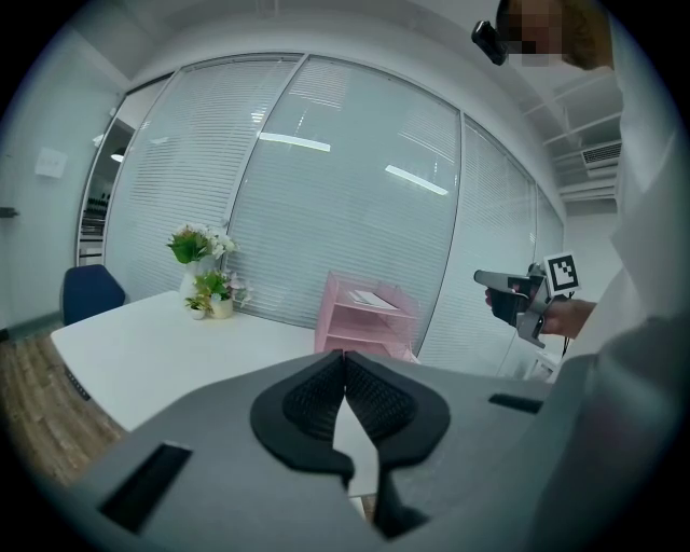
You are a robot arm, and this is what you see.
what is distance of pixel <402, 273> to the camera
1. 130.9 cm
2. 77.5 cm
2
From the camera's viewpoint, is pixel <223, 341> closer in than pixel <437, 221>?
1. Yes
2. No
1
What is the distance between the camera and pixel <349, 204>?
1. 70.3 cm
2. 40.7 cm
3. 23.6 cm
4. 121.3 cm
1
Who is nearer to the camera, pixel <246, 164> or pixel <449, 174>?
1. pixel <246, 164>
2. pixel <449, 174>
1
